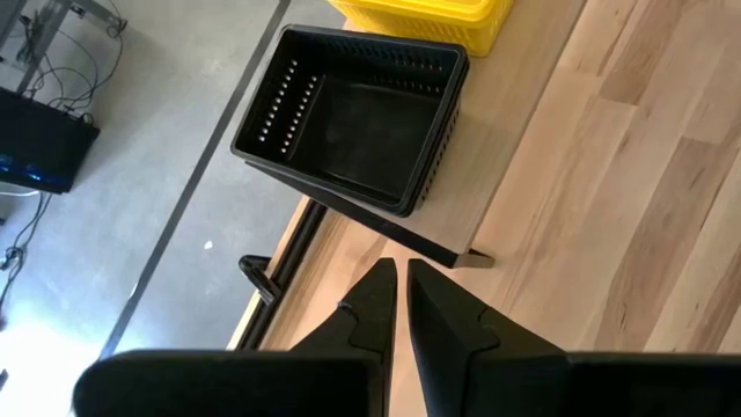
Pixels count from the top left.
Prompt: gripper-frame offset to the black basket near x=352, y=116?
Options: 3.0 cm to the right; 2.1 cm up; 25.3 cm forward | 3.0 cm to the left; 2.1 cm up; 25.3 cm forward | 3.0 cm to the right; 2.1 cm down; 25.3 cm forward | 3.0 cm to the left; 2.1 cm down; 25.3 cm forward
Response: 3.0 cm to the left; 2.1 cm up; 25.3 cm forward

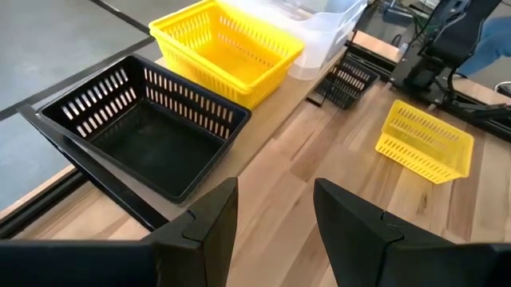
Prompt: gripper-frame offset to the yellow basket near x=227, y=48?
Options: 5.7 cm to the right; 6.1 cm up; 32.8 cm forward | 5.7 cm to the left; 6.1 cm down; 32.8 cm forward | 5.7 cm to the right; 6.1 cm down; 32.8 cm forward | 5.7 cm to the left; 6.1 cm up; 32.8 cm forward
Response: 5.7 cm to the left; 6.1 cm up; 32.8 cm forward

